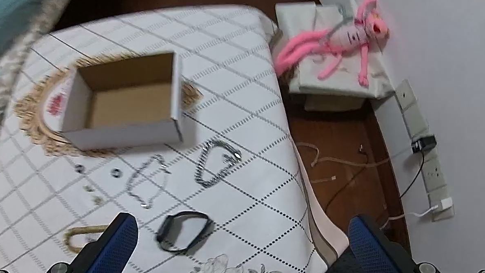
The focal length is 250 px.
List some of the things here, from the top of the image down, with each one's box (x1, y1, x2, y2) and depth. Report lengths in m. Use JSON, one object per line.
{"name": "open cardboard box", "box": [60, 53, 182, 150], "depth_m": 0.387}
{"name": "gold lace placemat", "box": [13, 54, 202, 157], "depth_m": 0.365}
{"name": "black power adapter", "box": [411, 135, 437, 153], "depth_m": 0.550}
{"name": "silver chain bracelet", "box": [195, 139, 242, 188], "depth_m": 0.366}
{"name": "black ring", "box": [155, 211, 212, 253], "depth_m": 0.306}
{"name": "gold bracelet", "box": [63, 225, 109, 253], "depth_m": 0.294}

